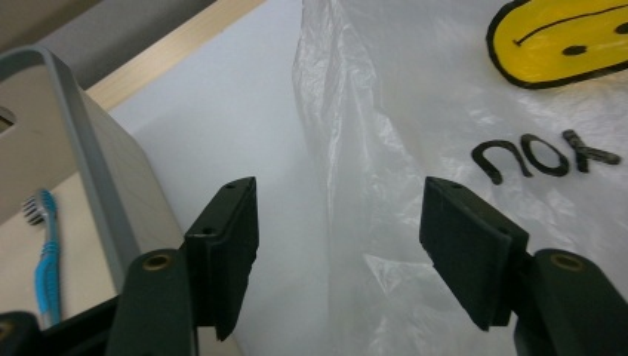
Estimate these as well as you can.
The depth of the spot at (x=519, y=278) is 2.7in.
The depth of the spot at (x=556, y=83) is 7.7in.
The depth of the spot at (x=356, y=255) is 7.0in.
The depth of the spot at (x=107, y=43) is 71.1in.
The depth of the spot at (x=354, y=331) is 6.3in.
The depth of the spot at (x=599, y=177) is 6.5in.
